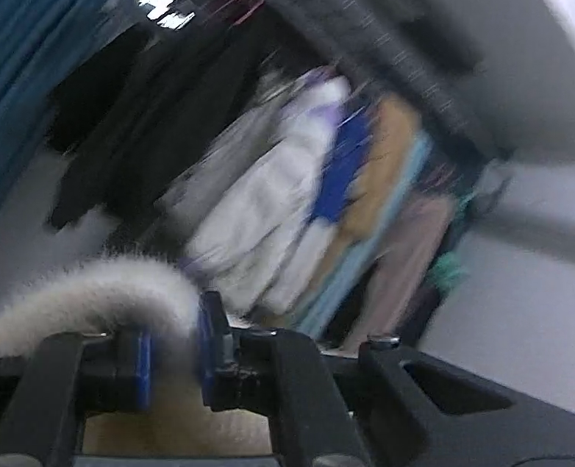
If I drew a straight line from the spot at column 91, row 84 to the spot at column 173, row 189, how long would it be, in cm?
approx 49 centimeters
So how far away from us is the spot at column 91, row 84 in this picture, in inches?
Somewhere near 73 inches.
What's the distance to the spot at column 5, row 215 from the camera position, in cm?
I'd say 224 centimeters.
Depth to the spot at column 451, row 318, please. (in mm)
2622 millimeters or so.
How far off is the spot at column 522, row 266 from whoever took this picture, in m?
It's roughly 2.44 meters from the lens.
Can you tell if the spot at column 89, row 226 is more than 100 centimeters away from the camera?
yes
